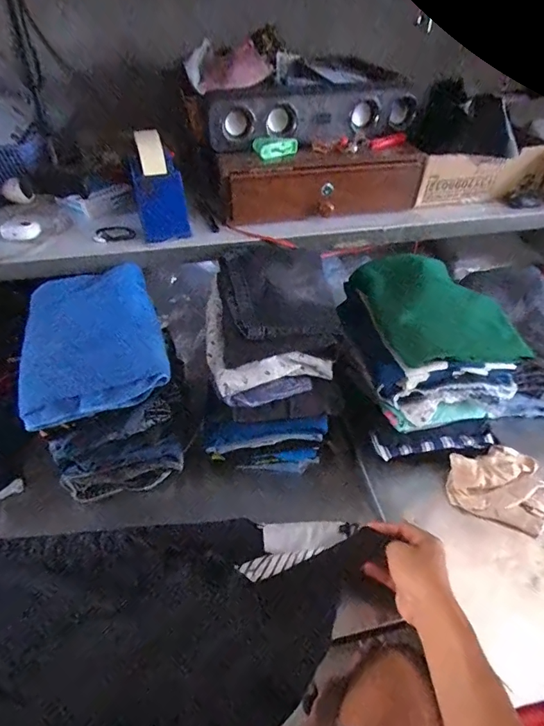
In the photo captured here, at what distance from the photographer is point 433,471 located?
0.683 meters

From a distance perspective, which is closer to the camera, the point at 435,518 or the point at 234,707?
the point at 234,707

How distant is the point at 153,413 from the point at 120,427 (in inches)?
1.95

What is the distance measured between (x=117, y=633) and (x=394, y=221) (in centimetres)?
74.8

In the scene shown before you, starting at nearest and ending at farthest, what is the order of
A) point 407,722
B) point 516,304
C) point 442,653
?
point 442,653, point 407,722, point 516,304

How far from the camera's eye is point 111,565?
1.913ft

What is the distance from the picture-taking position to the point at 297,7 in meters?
0.778

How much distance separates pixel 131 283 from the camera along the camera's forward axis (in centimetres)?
59.9

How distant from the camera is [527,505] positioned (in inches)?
23.69

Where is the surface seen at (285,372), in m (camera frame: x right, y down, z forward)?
(0.019, 0.014, 0.564)

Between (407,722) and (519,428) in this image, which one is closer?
(407,722)

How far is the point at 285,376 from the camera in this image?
0.576 meters

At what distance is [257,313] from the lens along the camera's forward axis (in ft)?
1.889

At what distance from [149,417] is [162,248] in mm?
263

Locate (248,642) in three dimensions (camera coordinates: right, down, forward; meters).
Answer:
(-0.029, 0.349, 0.510)

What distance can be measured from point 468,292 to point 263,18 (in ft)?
2.105

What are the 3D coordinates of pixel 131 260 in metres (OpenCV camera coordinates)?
(-0.218, -0.158, 0.630)

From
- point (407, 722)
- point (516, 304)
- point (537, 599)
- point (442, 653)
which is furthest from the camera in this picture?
point (516, 304)

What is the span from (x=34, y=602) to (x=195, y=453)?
0.935 ft

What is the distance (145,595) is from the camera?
55.8 centimetres

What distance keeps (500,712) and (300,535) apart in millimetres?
263

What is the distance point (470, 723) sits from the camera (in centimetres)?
36.0

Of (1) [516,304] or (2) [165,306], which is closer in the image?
(1) [516,304]
